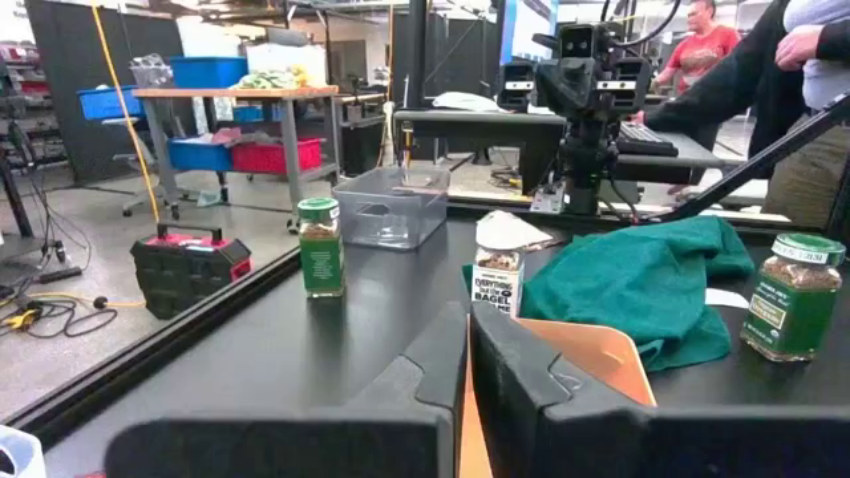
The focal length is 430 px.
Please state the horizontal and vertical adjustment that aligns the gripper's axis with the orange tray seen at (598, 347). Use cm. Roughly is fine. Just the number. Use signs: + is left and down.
-11, +12
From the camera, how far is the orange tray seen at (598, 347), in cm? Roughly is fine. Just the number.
31
